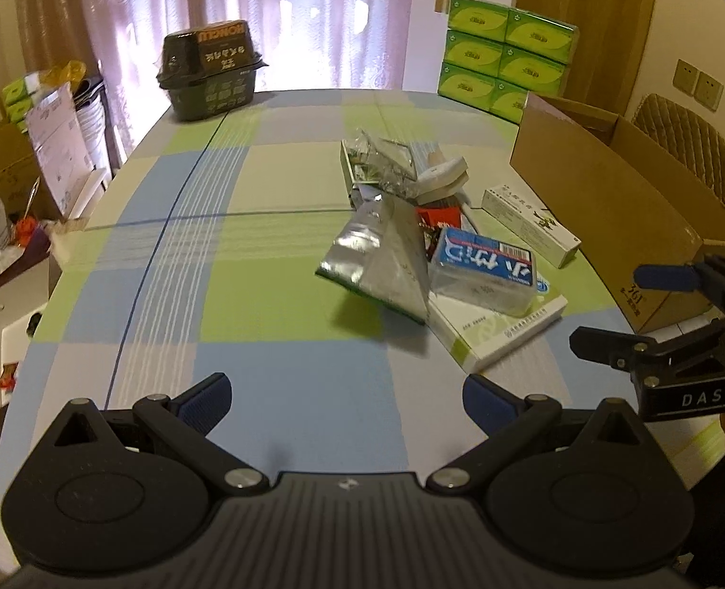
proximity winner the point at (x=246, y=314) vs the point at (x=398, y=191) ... the point at (x=246, y=314)
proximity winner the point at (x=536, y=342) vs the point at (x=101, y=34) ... the point at (x=536, y=342)
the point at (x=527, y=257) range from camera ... 0.269 meters
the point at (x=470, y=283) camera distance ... 0.260 meters
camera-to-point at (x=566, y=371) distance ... 0.264 meters
